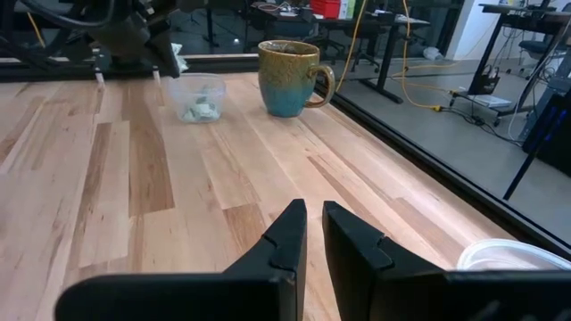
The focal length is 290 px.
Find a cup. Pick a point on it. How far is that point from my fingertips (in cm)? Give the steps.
Where the fingertips would meet: pixel (318, 210), depth ≈ 10.9 cm
Cup: pixel (290, 67), depth ≈ 44.6 cm
Forward = object depth − fingertip depth = 44.6 − 10.9 = 33.7 cm
Right of the fingertips ≈ -1.1 cm
Down from the fingertips ≈ -16.3 cm
Straight-line distance = √(forward² + right² + down²) = √(33.7² + (-1.1)² + (-16.3)²) = 37.5 cm
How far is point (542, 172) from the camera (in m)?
2.19
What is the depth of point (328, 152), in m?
0.43
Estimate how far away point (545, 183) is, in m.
2.08
